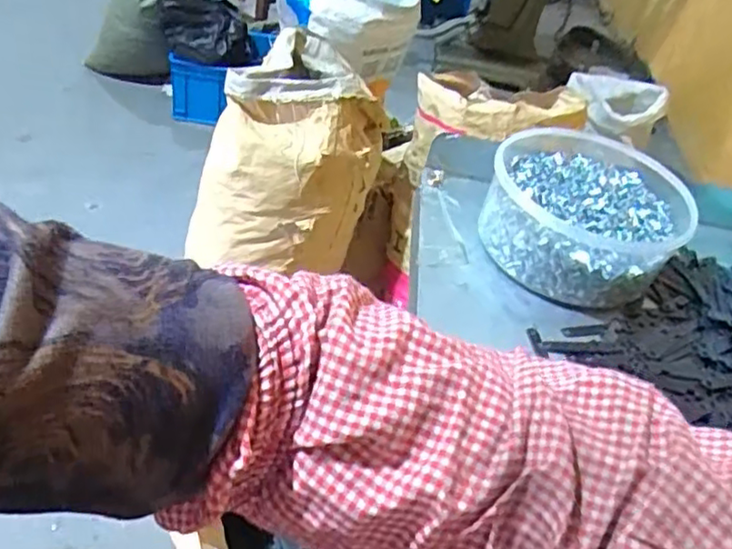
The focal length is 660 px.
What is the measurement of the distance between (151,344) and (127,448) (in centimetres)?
3.5

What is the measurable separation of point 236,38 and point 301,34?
0.941 m

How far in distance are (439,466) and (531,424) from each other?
1.62 inches

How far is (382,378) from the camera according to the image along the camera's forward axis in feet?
0.833

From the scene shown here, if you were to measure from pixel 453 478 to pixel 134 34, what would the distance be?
2108 millimetres

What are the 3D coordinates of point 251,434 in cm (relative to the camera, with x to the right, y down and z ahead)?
(-4.2, 5.9, 24.1)

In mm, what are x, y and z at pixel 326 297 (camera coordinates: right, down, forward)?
(-16, 10, 272)

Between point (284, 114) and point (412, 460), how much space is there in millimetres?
1048

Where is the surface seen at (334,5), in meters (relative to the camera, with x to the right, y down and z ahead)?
(-0.071, -0.590, 1.455)

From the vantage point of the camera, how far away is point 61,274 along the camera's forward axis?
20.6 cm

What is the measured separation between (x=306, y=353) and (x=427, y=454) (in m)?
0.059

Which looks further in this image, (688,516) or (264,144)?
(264,144)

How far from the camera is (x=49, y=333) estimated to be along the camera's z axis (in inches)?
7.54

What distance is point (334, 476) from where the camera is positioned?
25.1cm

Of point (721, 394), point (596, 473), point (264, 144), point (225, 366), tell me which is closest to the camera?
point (225, 366)

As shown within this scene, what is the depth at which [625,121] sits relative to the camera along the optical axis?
211.4 centimetres

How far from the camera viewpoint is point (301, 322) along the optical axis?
0.847 ft

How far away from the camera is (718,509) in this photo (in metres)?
0.243

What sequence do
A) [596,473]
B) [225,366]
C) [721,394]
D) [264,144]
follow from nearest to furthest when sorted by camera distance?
[225,366] < [596,473] < [721,394] < [264,144]

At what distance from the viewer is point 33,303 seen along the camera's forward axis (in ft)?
0.628

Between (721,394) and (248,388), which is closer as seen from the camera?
(248,388)

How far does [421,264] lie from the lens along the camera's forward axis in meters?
0.505

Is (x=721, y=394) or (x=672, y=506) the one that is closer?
(x=672, y=506)
